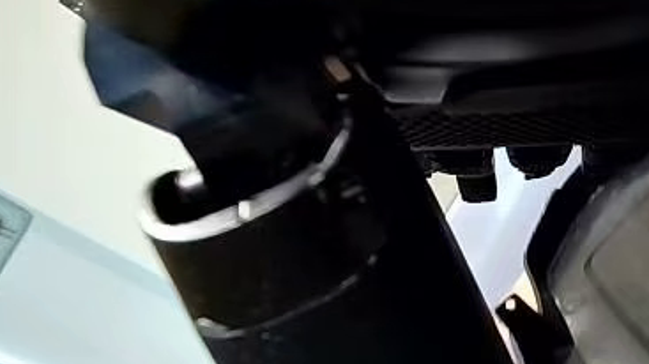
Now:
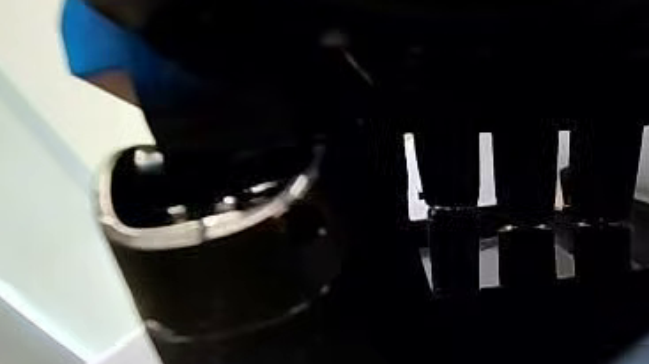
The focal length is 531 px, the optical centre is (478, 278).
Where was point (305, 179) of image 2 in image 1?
moved
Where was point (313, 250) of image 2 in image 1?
on the gripper
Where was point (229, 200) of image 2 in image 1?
moved
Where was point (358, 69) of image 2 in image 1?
on the gripper
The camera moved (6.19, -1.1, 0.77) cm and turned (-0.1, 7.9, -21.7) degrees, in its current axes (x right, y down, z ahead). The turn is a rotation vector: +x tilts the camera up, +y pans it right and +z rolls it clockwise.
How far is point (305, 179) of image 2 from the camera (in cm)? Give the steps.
Same point in image 1: it moved, so can't triangulate
Depth ≈ 6.1 cm
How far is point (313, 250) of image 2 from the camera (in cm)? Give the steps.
Same point in image 1: it moves with the camera, so can't triangulate
Depth ≈ 6.4 cm
